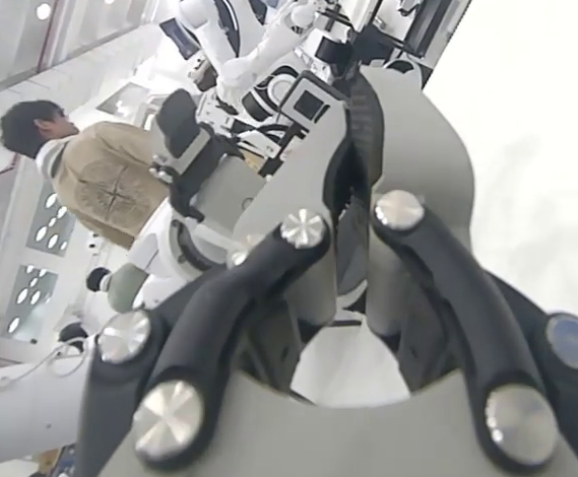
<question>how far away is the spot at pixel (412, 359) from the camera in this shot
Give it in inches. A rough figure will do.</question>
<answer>Roughly 4 in.</answer>
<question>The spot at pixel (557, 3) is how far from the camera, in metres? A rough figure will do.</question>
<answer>0.32 m.</answer>
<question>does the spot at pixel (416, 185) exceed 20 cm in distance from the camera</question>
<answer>No</answer>
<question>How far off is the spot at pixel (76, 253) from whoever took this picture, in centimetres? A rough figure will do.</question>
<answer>About 596 cm.</answer>
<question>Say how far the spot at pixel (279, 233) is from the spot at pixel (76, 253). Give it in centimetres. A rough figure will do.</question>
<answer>It comes to 631 cm.</answer>
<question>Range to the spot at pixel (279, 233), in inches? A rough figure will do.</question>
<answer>Approximately 3 in.</answer>
